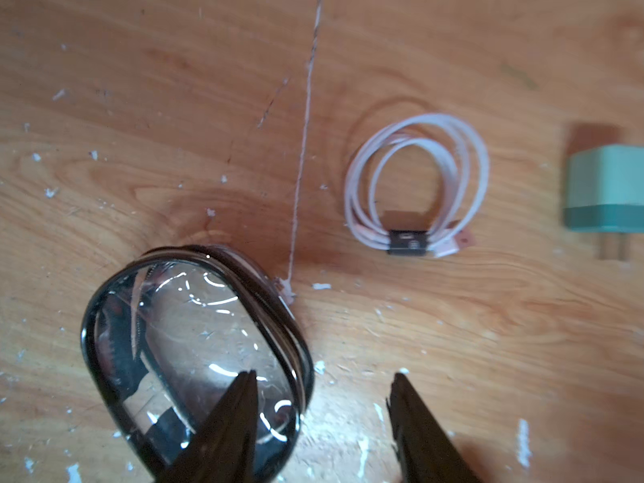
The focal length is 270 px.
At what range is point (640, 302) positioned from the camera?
0.578ft

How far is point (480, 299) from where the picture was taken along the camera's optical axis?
164 millimetres

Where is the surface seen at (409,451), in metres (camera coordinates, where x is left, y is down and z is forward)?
(-0.025, 0.056, 0.079)

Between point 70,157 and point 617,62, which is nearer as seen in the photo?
point 70,157

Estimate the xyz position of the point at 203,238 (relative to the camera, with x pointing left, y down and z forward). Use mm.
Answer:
(64, -2, 147)

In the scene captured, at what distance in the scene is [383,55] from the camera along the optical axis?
155mm

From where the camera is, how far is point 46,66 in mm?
137

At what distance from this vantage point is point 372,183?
156 mm

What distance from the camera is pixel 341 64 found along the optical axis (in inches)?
6.00

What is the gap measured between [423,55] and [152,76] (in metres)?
0.152

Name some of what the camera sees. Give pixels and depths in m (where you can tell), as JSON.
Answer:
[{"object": "black-rimmed clear case", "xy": [192, 355]}, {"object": "coiled cable", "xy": [416, 188]}, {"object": "plug", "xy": [615, 188], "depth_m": 0.146}]

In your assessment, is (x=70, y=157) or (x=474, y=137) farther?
(x=474, y=137)

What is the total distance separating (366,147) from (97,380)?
0.540 ft

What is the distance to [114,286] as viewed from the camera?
4.49 inches

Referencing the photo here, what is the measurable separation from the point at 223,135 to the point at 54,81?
0.086m

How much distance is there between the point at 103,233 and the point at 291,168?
10.2cm

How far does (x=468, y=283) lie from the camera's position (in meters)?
0.163

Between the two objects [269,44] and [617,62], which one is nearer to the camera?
[269,44]
